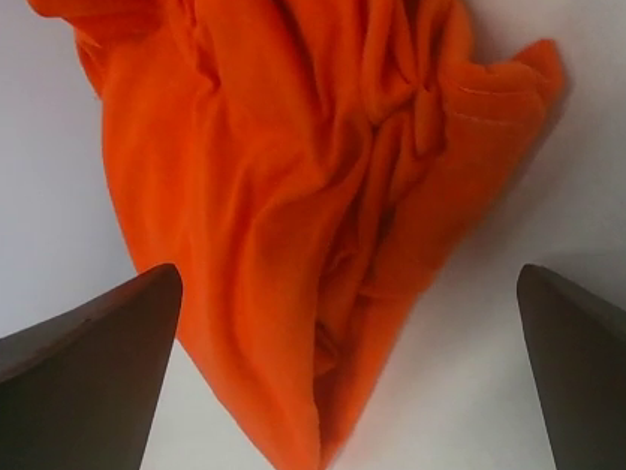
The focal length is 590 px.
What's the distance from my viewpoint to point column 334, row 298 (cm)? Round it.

Along the camera's viewing axis, point column 334, row 298 is 20 centimetres out.

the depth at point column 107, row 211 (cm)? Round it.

Point column 107, row 211 is at a depth of 45 centimetres.

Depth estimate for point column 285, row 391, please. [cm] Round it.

The z-distance from the camera to point column 285, row 391 is 21 centimetres.

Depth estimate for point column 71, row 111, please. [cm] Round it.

In this image, the depth of point column 71, row 111 is roughly 36 centimetres.

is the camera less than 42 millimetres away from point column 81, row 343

No

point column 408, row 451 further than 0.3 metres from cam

No

